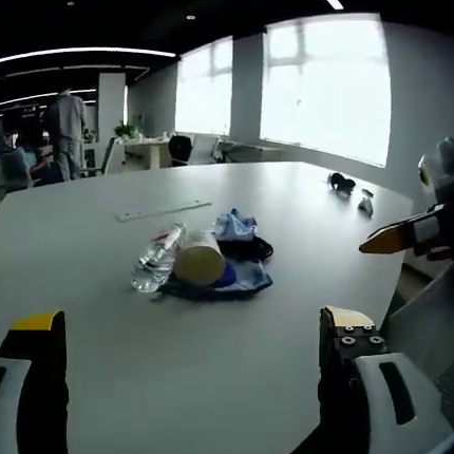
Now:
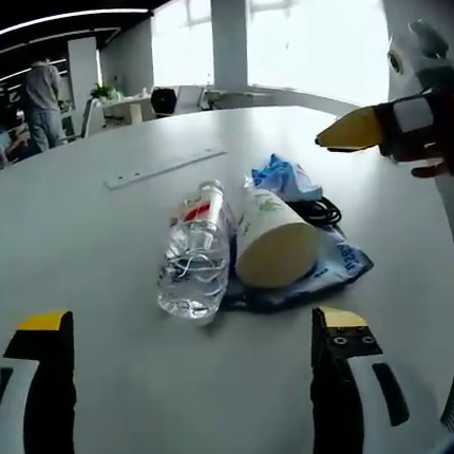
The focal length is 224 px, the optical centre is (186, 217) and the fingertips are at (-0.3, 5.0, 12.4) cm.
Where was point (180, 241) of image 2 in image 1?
[148, 252]
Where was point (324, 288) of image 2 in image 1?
[229, 291]
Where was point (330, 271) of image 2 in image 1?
[240, 284]
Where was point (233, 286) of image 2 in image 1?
[173, 281]
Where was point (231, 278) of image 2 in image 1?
[171, 276]
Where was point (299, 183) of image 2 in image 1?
[236, 228]
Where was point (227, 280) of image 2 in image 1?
[168, 276]
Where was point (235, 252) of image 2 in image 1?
[175, 263]
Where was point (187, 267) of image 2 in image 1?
[148, 267]
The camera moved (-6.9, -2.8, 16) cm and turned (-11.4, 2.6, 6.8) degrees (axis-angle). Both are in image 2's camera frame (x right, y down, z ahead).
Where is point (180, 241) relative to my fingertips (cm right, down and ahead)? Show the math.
In image 1: (148, 252)
Lens distortion: small
Without the rotation = (148, 252) rotated by (11.4, -2.6, -6.8) degrees = (140, 212)
Parallax in x = 140 − 180 = -40 px
Pixels from centre = 140 − 186 = -46 px
Depth = (focal length × move right − pixels from centre × move ahead) / parallax = (224 × (-6.9) − (-46) × 16) / (-40) = (-1545.6 − (-736)) / (-40) = -809.6 / (-40) = 20.2 cm
Right of the camera = (x − centre x) × depth / focal length = (180 − 186) × 20.2 / 224 = -0.5 cm
Down from the camera = (y − centre y) × depth / focal length = (241 − 217) × 20.2 / 224 = 2.2 cm
Offset = (right, down, depth) − fingertips = (-0.5, 2.2, 20.2) − (-0.3, 5.0, 12.4) = (-0.2, -2.8, 7.8) cm
Is that point where the fingertips would close? no
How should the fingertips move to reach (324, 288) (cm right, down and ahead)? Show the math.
In image 1: (229, 291)
Lens distortion: too large to triangulate
Estimated depth ≈ 17.1 cm
Right of the camera ≈ 12.9 cm
Down from the camera ≈ 6.6 cm
Offset = (right, down, depth) − fingertips = (12.9, 6.6, 17.1) − (-0.3, 5.0, 12.4) = (13.2, 1.6, 4.7) cm
Is that point where the fingertips would close? no
